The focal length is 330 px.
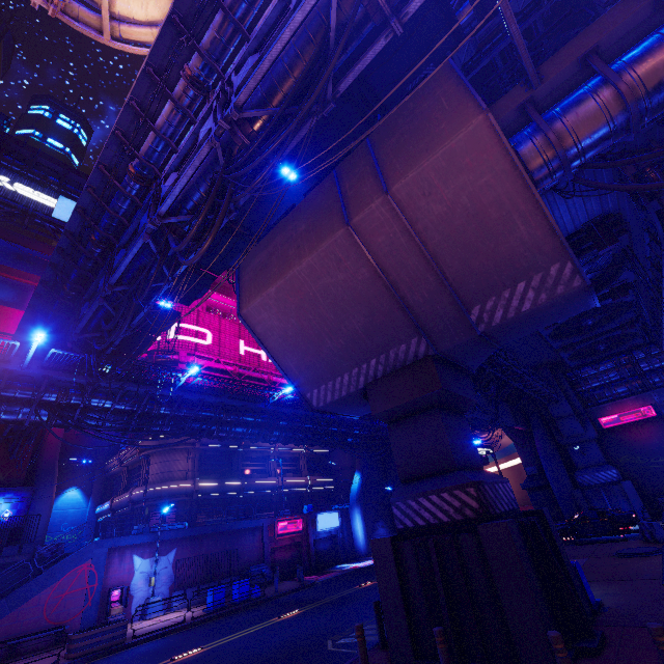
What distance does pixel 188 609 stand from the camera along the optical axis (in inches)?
704

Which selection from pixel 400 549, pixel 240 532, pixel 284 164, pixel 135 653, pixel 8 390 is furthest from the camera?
pixel 284 164

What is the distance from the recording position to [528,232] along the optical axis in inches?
328

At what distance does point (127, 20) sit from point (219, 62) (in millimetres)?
8111

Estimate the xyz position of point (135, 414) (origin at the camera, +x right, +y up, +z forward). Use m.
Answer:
(-12.40, -5.20, 20.94)

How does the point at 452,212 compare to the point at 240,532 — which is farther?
the point at 240,532

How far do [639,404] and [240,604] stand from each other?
112 feet

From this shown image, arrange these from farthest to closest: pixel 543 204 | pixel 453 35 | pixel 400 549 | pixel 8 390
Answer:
pixel 8 390, pixel 453 35, pixel 400 549, pixel 543 204

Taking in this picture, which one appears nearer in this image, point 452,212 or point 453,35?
point 452,212

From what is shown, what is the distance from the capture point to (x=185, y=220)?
12.4m

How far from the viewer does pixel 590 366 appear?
29047mm

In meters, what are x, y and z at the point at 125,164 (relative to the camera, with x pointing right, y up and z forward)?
(-9.35, 7.57, 15.00)

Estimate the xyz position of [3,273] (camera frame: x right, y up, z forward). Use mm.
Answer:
(-34679, 6191, 35062)

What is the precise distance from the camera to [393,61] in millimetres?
13602

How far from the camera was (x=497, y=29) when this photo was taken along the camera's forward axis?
15578 mm

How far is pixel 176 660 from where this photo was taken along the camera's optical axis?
12328mm

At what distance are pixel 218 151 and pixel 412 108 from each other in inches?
236

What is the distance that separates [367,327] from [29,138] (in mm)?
105618

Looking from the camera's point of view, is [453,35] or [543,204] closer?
[543,204]

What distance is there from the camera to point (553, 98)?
9.16 m

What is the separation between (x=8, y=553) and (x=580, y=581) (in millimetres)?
32354

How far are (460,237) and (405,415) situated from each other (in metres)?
5.83

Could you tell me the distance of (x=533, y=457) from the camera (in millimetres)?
32031
